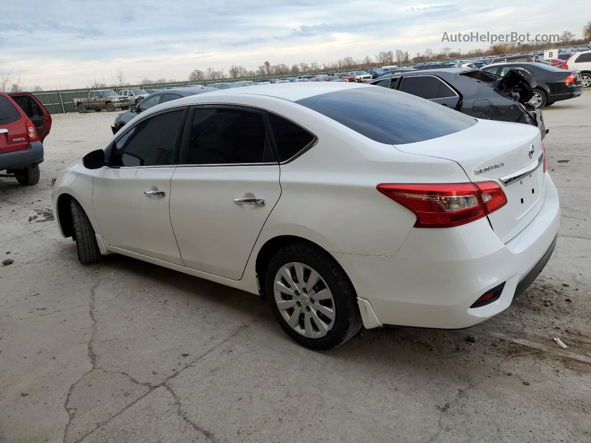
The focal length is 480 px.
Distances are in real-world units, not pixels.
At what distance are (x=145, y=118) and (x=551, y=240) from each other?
3.17m

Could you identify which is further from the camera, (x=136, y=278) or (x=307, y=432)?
(x=136, y=278)

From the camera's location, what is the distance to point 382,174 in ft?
8.20

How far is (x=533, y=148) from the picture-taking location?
9.55 feet

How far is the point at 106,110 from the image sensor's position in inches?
1532

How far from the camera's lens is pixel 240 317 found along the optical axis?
3.65 m

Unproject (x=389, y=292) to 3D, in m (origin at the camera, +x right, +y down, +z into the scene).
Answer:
(0.50, 0.38, 2.54)

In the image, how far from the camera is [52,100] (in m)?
44.2

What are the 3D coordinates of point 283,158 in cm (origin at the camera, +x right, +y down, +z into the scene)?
(-8, -39, 297)

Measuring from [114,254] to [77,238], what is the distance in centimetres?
46

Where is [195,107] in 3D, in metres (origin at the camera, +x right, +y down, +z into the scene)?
(-0.75, -0.85, 3.60)

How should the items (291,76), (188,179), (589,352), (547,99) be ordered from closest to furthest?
(589,352), (188,179), (547,99), (291,76)

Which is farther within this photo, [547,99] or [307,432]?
[547,99]

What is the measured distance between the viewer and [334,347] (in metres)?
2.95

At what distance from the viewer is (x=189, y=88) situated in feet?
40.5

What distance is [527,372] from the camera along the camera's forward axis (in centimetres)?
271

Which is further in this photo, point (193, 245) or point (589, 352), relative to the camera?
point (193, 245)

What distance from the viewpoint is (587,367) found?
271cm

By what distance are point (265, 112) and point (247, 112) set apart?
159mm

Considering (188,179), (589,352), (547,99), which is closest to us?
(589,352)

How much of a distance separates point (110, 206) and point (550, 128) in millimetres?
11087

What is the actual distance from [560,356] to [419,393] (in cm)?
92

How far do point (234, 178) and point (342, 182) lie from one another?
87cm
